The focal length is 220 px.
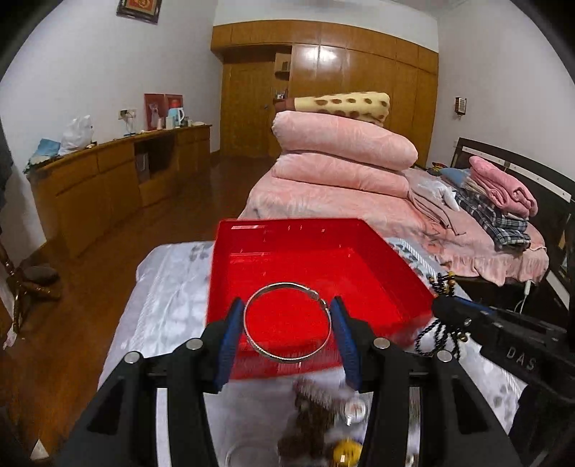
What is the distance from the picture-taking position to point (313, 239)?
1.249ft

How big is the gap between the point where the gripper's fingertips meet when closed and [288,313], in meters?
0.151

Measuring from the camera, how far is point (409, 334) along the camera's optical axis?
203mm

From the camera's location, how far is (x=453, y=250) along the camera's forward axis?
0.743 meters

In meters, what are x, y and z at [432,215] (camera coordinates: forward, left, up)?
(0.776, -0.604, 0.124)

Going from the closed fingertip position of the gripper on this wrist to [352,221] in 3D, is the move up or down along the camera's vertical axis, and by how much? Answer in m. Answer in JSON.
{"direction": "up", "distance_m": 0.076}

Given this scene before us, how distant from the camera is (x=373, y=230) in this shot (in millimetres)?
343

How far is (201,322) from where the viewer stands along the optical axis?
0.795 ft

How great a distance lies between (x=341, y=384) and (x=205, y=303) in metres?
0.194

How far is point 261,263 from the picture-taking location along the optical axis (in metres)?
0.357

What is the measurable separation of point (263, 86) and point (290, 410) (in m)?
3.992

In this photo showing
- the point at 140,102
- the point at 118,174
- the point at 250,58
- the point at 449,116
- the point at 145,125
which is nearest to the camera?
the point at 118,174

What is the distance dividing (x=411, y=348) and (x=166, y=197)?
2135 mm

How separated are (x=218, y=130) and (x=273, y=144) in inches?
41.27

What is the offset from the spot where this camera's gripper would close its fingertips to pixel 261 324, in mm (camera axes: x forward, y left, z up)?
(121, 31, -60)

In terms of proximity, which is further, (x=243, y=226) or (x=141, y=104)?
(x=141, y=104)

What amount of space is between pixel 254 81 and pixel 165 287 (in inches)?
153.58

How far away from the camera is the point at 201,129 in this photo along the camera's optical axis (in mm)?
2193

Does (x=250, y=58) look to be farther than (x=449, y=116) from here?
Yes

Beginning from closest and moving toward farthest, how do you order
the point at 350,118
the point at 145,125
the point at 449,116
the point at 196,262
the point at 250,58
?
the point at 196,262
the point at 350,118
the point at 145,125
the point at 449,116
the point at 250,58

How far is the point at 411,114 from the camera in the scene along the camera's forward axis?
2.525 meters

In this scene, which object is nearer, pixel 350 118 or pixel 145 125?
pixel 350 118

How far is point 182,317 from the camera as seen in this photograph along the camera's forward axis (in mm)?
243

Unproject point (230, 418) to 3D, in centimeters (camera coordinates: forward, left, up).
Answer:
(14.9, 5.2, -15.7)

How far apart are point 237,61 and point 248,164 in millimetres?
2015

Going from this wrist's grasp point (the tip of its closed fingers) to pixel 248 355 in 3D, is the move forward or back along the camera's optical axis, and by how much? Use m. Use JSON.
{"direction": "forward", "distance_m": 0.028}

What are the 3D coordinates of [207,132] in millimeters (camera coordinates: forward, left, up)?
(2337, 986, 1380)
